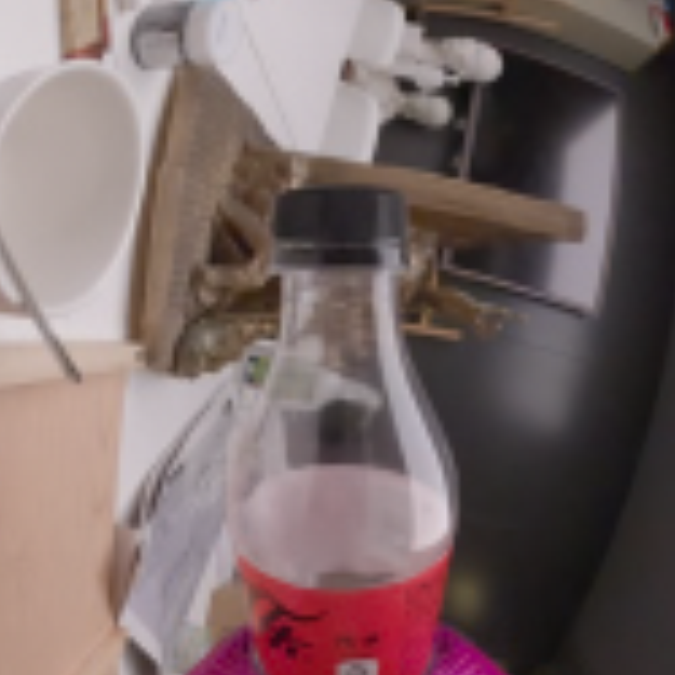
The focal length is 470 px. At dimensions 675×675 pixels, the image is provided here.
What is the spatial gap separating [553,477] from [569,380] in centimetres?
56.3

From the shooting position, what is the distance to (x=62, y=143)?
15.2 cm

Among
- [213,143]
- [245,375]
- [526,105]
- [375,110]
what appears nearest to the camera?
[213,143]

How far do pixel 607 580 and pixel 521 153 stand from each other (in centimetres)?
253.0

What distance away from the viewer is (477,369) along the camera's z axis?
239.2 centimetres

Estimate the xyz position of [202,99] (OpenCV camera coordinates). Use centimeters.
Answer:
(-10.2, -19.0, 32.1)

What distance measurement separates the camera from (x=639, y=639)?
1736mm

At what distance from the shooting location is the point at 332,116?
4.441ft

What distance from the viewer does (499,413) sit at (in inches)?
94.36

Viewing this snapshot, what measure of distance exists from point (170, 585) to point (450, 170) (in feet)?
7.710

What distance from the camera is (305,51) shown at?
2.180 feet

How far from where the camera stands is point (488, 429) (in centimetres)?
240.3

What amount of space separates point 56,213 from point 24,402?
125 millimetres

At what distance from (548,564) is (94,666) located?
2813 millimetres

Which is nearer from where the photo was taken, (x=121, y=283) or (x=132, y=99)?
(x=132, y=99)

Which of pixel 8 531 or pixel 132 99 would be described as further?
pixel 8 531

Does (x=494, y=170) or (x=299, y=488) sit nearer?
(x=299, y=488)

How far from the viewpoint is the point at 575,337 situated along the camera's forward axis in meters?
2.352

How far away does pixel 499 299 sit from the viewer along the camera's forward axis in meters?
2.368

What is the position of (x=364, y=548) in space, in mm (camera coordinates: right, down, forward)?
(5, 37, 78)

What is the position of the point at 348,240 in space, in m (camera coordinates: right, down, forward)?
(0.002, -0.018, 0.084)

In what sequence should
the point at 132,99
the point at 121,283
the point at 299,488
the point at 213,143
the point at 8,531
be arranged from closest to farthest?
the point at 299,488
the point at 132,99
the point at 8,531
the point at 121,283
the point at 213,143

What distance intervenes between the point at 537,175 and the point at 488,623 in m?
2.669
